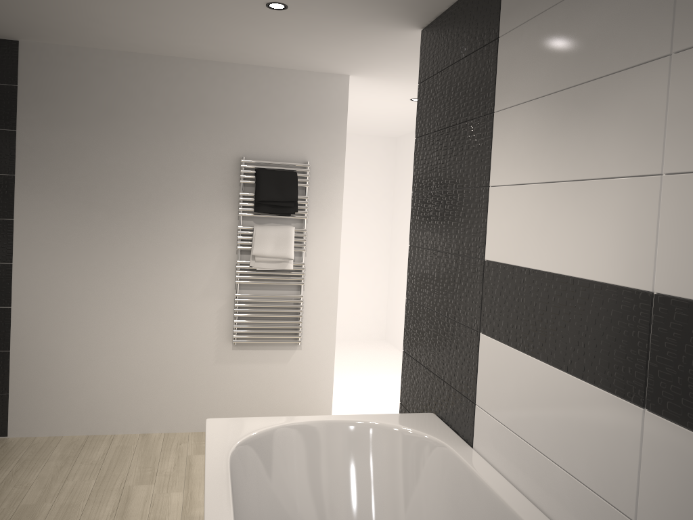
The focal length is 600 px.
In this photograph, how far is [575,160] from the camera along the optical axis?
68.9 inches

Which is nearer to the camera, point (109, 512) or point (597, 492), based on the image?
point (597, 492)

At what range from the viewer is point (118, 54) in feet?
12.7

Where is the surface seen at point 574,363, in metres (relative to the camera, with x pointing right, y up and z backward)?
(0.65, -0.35, -1.71)

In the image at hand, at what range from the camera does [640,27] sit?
4.94ft

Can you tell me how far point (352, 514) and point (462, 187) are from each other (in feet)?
4.60

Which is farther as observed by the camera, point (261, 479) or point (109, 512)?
point (109, 512)

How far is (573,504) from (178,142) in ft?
10.6

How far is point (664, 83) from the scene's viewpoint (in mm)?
1417

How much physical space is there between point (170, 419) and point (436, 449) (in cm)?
234

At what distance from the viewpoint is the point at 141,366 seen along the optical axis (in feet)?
13.2

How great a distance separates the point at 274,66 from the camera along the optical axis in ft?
13.4

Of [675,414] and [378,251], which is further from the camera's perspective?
[378,251]

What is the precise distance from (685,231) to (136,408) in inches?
144

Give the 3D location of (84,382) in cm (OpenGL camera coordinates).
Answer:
(-172, -94, -395)

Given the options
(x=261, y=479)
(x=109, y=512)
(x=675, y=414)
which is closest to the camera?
(x=675, y=414)

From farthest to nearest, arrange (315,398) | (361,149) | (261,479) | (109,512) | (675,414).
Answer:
(361,149) > (315,398) > (109,512) > (261,479) > (675,414)

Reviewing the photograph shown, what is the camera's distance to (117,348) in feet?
13.1

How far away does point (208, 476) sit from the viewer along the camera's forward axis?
6.41ft

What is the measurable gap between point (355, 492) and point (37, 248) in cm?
264

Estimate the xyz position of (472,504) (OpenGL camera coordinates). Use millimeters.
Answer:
(438, -917, -2081)

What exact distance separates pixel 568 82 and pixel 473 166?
67 centimetres

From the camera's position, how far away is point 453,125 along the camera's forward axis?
2.65 metres
